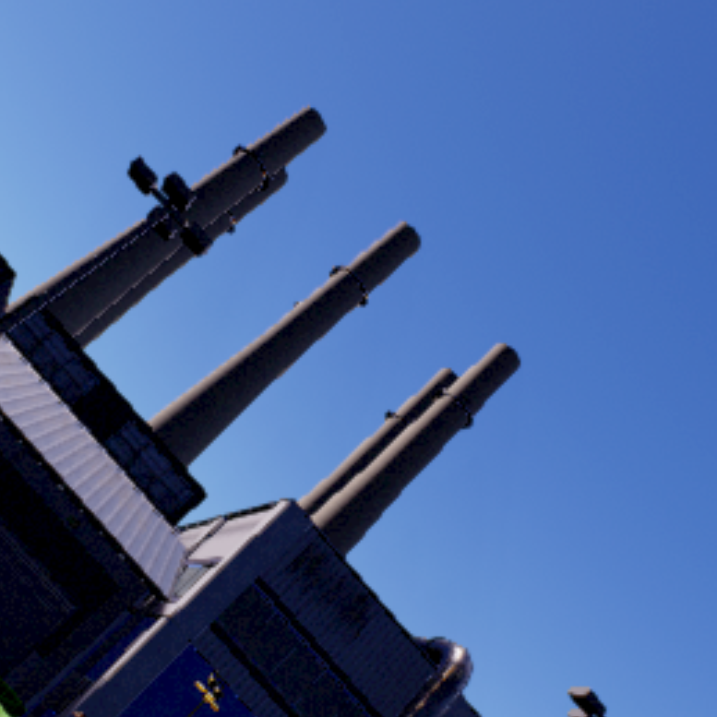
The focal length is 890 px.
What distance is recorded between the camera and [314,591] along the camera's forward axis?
2665cm

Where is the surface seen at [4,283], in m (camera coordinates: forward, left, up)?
(35.23, 14.52, 2.99)

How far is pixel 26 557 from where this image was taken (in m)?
30.5

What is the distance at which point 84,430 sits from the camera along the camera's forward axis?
31.9m

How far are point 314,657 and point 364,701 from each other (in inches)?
80.3

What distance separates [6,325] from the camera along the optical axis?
56.3 ft

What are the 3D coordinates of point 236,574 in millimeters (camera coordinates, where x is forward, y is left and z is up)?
(25611, 3655, -6369)

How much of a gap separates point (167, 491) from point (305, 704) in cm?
1278

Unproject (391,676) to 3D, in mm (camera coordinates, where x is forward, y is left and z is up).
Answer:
(26984, -921, -9792)

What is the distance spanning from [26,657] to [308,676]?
10.5 metres

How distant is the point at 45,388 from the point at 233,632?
12.0 m

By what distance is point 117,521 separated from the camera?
27.3 m

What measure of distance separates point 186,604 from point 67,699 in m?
5.81

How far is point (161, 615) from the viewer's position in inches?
1002

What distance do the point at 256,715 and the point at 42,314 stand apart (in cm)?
1882

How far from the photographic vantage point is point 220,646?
25150 millimetres

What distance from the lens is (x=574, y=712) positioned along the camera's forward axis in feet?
70.1

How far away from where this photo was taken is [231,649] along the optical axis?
25.3 m
